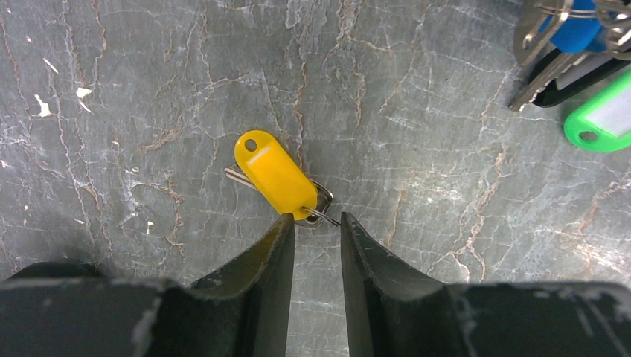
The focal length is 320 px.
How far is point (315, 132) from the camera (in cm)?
14.5
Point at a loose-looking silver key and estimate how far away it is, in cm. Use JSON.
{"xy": [553, 68], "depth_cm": 11.8}
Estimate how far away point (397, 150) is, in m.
0.143
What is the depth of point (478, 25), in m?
0.121
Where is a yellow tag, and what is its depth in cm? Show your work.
Pixel: (272, 171)
Endpoints: (242, 134), (308, 215)
Size in pixels = √((308 - 242)² + (215 - 134)²) = 104 px
Physical size ≈ 4.6 cm
Depth = focal length × physical size / size in pixels = 320 × 4.6 / 104 = 14.2 cm
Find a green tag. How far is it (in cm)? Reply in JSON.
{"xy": [597, 126], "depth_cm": 12.0}
